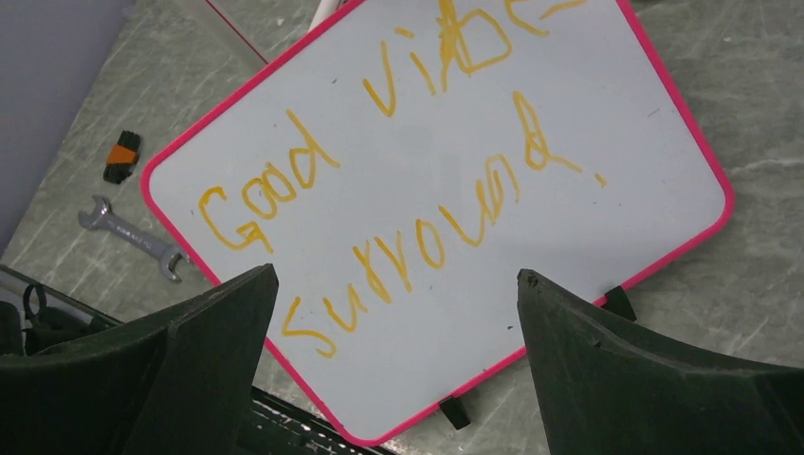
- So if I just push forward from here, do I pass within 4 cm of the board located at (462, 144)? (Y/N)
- N
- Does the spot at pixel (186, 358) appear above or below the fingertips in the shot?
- The spot at pixel (186, 358) appears below the fingertips in the shot.
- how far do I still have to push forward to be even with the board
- 14.6 cm more.
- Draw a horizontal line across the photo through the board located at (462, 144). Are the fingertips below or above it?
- In the photo, the fingertips are below the board located at (462, 144).
